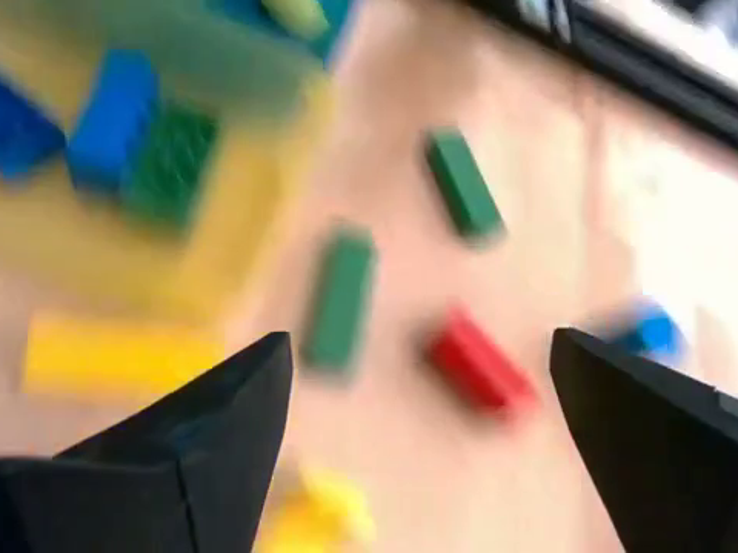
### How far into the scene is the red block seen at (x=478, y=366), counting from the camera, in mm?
247

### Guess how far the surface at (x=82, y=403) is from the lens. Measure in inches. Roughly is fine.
8

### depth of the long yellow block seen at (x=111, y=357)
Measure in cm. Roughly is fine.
20

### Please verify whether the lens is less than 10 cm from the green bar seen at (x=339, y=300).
No.

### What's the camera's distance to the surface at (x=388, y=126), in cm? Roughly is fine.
33

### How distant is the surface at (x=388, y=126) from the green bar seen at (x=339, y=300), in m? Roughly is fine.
0.14

